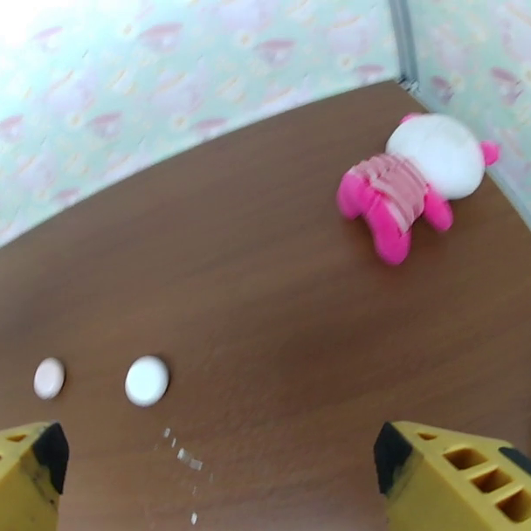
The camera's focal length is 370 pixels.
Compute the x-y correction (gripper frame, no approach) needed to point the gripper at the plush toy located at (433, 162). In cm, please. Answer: 21.8cm to the right, 3.2cm up
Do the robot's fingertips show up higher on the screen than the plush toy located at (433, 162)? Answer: no
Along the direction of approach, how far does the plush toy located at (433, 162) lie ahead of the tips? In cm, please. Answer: 29.0cm
